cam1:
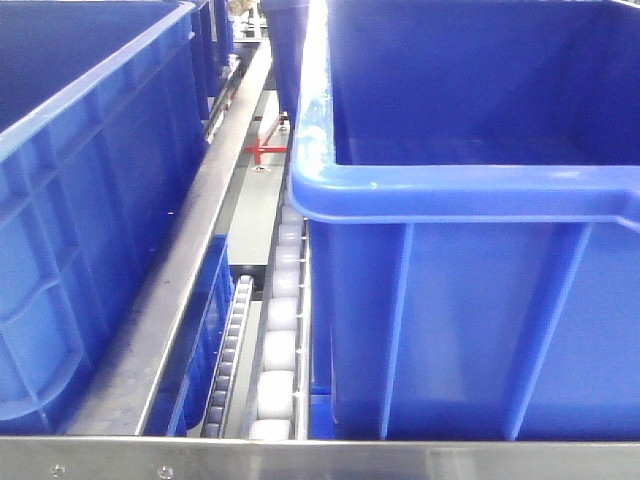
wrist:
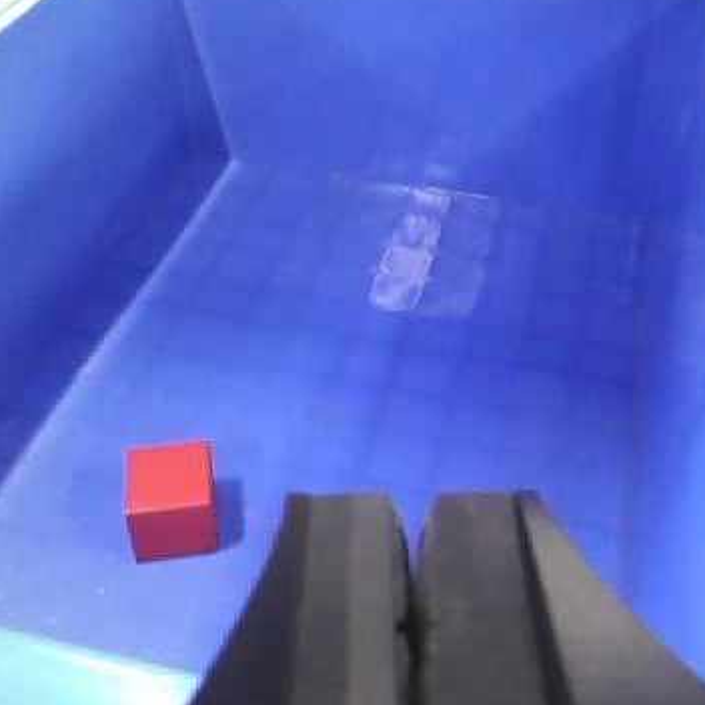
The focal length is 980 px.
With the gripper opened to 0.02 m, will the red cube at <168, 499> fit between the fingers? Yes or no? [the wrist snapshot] No.
